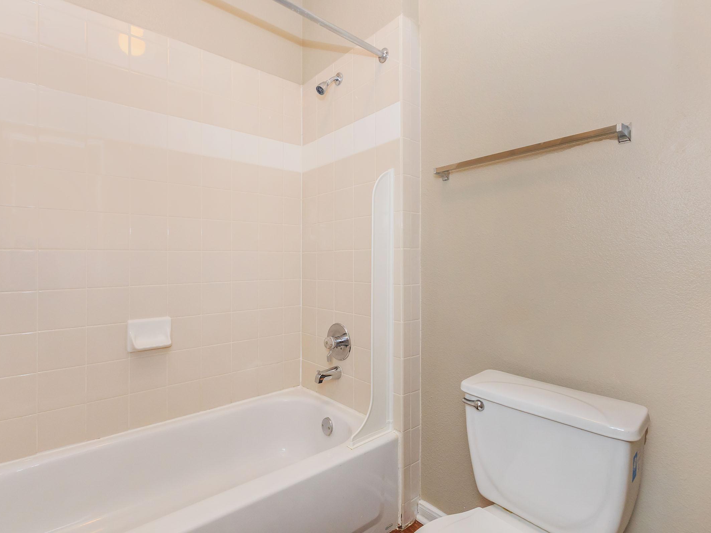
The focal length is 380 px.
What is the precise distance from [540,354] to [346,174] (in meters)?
1.12

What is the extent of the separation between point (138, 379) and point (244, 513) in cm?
80

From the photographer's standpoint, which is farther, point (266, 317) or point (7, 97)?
point (266, 317)

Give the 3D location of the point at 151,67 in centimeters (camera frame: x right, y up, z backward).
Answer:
(-86, 84, -159)

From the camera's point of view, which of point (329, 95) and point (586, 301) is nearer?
point (586, 301)

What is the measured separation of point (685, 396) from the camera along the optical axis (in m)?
0.98

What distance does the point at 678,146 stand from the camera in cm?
99

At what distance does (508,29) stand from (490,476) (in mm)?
1510

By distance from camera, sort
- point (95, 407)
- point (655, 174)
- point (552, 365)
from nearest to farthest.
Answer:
point (655, 174)
point (552, 365)
point (95, 407)

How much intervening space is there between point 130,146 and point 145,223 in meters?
0.32

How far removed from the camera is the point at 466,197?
146 centimetres

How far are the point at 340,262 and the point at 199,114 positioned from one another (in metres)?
0.94

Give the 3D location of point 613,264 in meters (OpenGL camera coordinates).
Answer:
(0.74, 0.01, -1.09)

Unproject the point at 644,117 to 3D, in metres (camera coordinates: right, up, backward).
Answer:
(0.79, 0.41, -1.04)

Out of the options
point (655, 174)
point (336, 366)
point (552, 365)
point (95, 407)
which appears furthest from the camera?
point (336, 366)

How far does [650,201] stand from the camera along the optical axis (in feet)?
3.37

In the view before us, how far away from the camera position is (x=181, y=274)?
1.68 meters

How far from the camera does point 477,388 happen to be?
3.89 ft

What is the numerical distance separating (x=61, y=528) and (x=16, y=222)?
111 centimetres

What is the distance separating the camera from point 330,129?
6.27ft

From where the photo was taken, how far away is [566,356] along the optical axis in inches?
47.0

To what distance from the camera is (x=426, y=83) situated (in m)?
1.60
